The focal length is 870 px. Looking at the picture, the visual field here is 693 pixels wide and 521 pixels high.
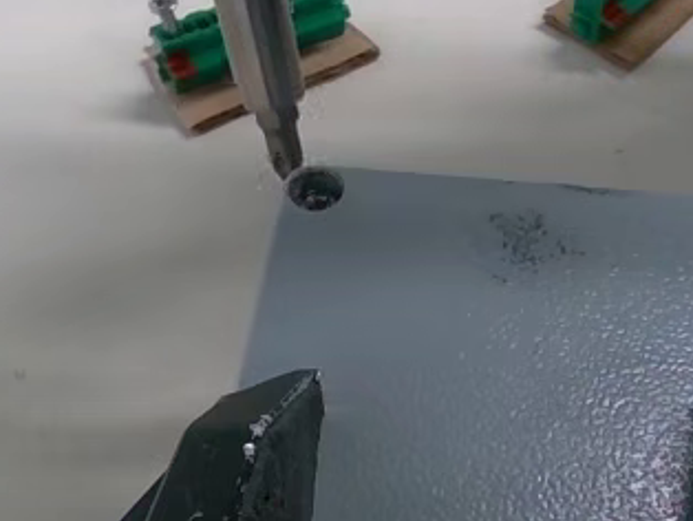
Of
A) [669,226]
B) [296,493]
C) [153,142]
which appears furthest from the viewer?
[153,142]

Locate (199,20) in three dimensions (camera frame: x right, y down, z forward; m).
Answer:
(-0.033, -0.055, 0.210)

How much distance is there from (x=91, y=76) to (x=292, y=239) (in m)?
0.129

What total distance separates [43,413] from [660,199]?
0.387 ft

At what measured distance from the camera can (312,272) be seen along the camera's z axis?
11.4 centimetres

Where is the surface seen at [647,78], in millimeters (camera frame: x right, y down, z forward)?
(76, -46, 216)

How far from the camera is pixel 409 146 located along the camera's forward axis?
209mm

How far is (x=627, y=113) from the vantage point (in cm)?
21.0

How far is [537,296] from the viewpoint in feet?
0.356

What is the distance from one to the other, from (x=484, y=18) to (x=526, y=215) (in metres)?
0.128

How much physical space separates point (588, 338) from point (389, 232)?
1.18 inches

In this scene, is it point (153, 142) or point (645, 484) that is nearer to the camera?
point (645, 484)

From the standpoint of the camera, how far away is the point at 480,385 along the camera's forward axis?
0.102 meters

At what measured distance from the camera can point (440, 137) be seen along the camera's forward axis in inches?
8.26

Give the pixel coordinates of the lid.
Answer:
[532, 462]

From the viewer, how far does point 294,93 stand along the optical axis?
0.124 m

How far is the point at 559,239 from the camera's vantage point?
11.4 centimetres

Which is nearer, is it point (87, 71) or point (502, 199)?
point (502, 199)
